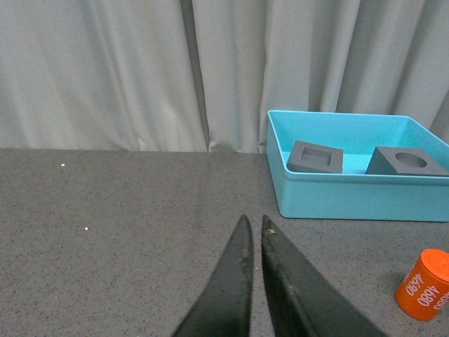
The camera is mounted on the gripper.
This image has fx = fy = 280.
How far am I from the orange cylinder, measured at the fingertips, in centimeters? A rough figure will do. Just the number.
Answer:
34
